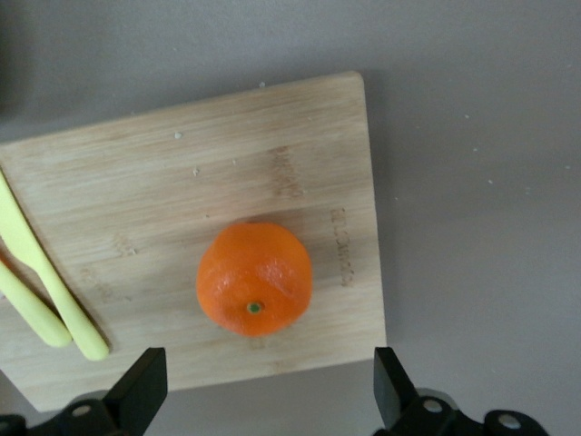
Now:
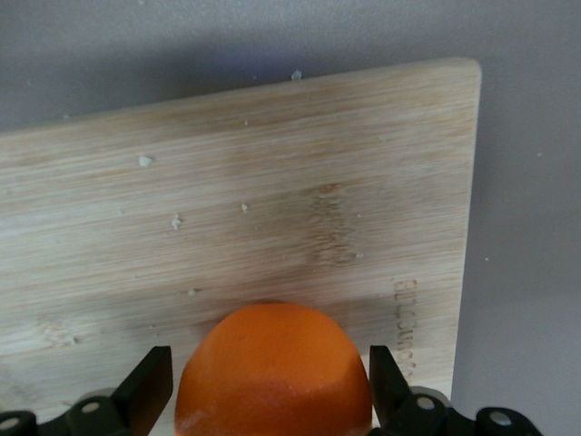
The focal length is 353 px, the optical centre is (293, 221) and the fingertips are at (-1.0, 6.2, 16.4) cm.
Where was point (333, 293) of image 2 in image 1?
[292, 217]
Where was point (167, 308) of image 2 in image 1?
[190, 228]
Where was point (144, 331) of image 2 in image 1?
[176, 245]
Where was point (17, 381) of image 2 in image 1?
[99, 281]
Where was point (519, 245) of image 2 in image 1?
[416, 188]
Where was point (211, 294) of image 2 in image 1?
[217, 219]
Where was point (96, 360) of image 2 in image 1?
[147, 266]
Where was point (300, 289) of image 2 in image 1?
[271, 214]
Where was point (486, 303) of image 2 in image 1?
[400, 230]
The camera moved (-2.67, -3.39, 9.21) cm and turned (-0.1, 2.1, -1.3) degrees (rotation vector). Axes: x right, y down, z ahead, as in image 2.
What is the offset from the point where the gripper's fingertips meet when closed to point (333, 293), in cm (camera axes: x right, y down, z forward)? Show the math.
Same point in image 1: (292, 217)
Lens distortion: small
Without the rotation = (292, 217) rotated by (0.1, -2.1, 1.3) degrees = (279, 216)
Disparity in y = 216 - 293 = -77 px
Pixels from centre = 216 - 221 = -5 px
Depth = (focal length * move down - pixels from centre * move ahead) / disparity = (353 * (-3.39) - (-5) * 9.21) / (-77) = (-1196.67 - (-46.05)) / (-77) = -1150.62 / (-77) = 14.9 cm
Right of the camera = (x - centre x) * depth / focal length = (333 - 293) * 14.9 / 353 = 1.7 cm
Down from the camera = (y - centre y) * depth / focal length = (293 - 221) * 14.9 / 353 = 3.0 cm
From the fingertips = (right, down, depth) - fingertips = (1.7, 3.0, 14.9) - (-1.0, 6.2, 16.4) = (2.7, -3.2, -1.5) cm
Between the fingers? no
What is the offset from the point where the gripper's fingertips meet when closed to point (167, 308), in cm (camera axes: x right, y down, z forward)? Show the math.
Same point in image 1: (190, 228)
Lens distortion: small
Without the rotation = (190, 228) rotated by (0.1, -2.1, 1.3) degrees = (176, 225)
Disparity in y = 225 - 308 = -83 px
Pixels from centre = 225 - 221 = 4 px
Depth = (focal length * move down - pixels from centre * move ahead) / disparity = (353 * (-3.39) - 4 * 9.21) / (-83) = (-1196.67 - 36.84) / (-83) = -1233.51 / (-83) = 14.9 cm
Right of the camera = (x - centre x) * depth / focal length = (167 - 293) * 14.9 / 353 = -5.3 cm
Down from the camera = (y - centre y) * depth / focal length = (308 - 221) * 14.9 / 353 = 3.7 cm
From the fingertips = (right, down, depth) - fingertips = (-5.3, 3.7, 14.9) - (-1.0, 6.2, 16.4) = (-4.3, -2.5, -1.5) cm
Between the fingers? no
